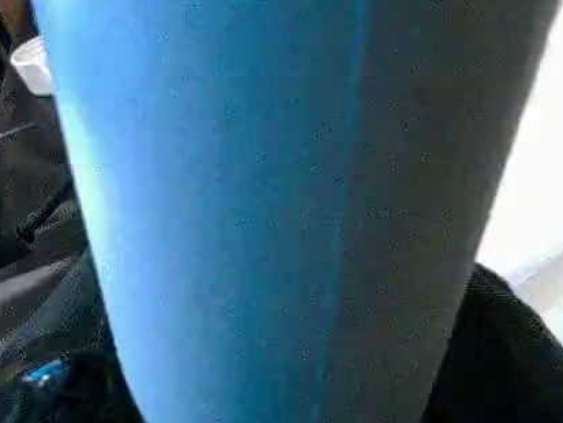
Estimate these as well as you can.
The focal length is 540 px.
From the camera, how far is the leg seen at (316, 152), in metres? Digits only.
0.044
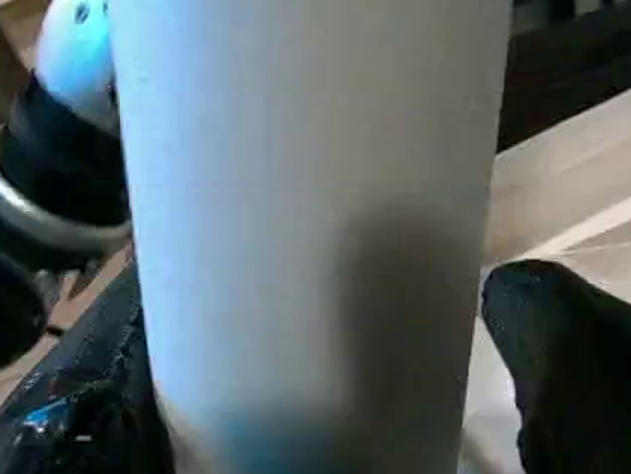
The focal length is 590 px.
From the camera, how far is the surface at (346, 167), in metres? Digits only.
0.060
